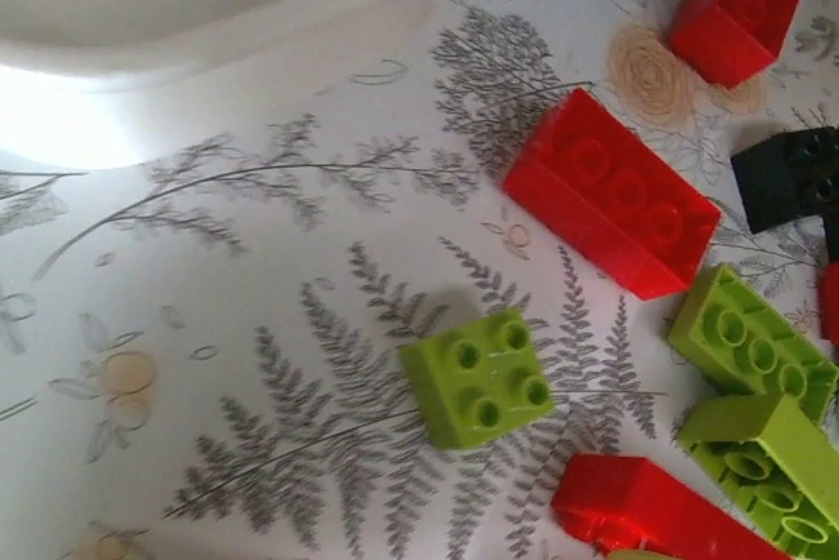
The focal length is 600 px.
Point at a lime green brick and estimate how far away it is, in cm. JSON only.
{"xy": [759, 446], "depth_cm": 18.7}
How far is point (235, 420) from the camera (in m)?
0.16
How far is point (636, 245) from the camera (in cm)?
17.8
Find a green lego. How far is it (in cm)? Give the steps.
Position in the image: (475, 374)
Edge pixels: (417, 405), (537, 361)
Size in the image = √((537 - 417)² + (405 - 361)²) = 128 px
Real size ≈ 3.6 cm
Distance from the camera = focal length · real size / size in the image = 600 · 3.6 / 128 = 16.9 cm
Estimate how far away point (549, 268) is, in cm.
19.6
